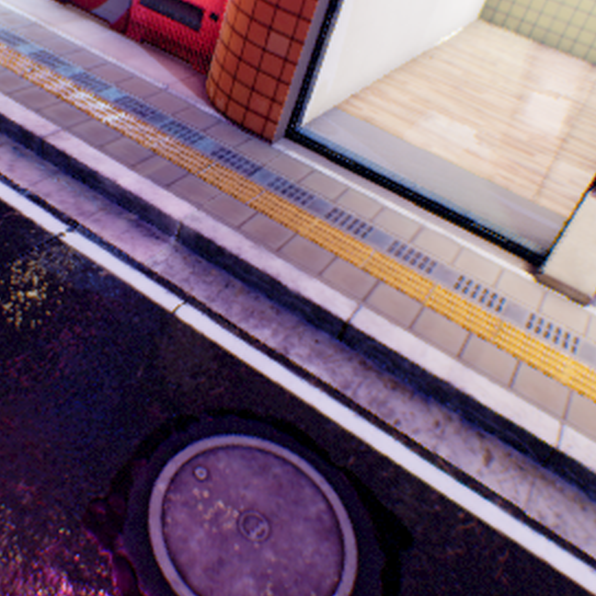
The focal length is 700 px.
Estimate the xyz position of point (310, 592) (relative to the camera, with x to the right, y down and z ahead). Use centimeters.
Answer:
(2, 131, 353)

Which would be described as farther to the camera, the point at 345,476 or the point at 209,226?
the point at 209,226

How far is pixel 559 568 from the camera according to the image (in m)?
4.14

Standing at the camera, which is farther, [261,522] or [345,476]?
[345,476]

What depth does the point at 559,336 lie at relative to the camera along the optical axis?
540 centimetres

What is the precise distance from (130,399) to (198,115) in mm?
3281

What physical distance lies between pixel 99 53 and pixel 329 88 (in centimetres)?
240

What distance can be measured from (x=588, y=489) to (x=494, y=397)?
0.68 m

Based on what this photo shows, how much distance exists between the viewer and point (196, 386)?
4.20 metres

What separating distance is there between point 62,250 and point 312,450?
6.87ft

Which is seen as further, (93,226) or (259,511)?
(93,226)

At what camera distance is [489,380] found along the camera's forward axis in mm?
4774

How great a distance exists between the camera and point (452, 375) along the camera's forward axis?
4685 mm

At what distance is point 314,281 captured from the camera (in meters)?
4.96

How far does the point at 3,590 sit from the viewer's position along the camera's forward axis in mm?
3038

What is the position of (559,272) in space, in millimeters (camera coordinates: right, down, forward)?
(1984, -249, 5773)

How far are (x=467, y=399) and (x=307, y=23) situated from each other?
10.4ft

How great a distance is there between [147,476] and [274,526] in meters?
0.67

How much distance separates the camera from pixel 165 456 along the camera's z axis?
378 centimetres

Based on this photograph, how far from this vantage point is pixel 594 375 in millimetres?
5166

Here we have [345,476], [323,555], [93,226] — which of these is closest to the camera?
[323,555]

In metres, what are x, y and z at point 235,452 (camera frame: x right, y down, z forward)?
(-0.36, 0.80, 3.96)

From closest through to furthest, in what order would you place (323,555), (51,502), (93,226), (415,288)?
(51,502)
(323,555)
(93,226)
(415,288)
